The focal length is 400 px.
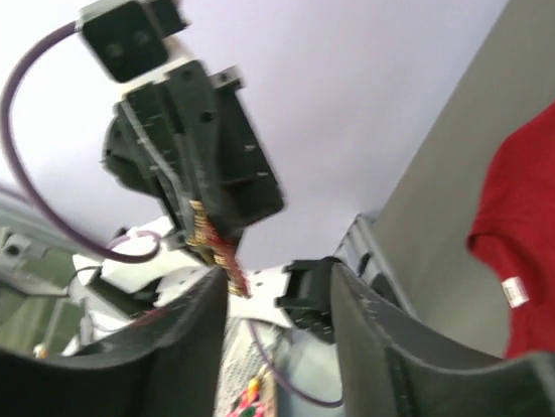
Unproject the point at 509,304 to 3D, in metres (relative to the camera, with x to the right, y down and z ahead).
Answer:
(0.208, 0.086, 0.343)

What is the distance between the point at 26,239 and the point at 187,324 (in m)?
0.795

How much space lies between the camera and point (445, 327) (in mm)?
415

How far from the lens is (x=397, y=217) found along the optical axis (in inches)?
24.84

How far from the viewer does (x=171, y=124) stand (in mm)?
216

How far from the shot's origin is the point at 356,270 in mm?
689

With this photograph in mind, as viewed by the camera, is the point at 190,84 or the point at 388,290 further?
the point at 388,290

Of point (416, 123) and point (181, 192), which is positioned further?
point (416, 123)

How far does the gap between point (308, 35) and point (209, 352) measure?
65.4 cm

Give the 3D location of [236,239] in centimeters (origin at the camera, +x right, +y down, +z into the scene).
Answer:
(-1.8, 1.4, 17.4)

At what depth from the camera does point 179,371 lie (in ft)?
0.259

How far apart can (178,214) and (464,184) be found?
1.269 feet

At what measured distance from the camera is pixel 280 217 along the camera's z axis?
79.5 cm

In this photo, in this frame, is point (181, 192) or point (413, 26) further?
point (413, 26)

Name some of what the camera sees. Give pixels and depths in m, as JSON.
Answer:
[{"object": "brooch", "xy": [216, 244], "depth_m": 0.161}]

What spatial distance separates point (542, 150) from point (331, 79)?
396 mm

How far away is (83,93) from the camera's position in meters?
0.683

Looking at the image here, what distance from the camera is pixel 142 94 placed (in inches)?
8.93
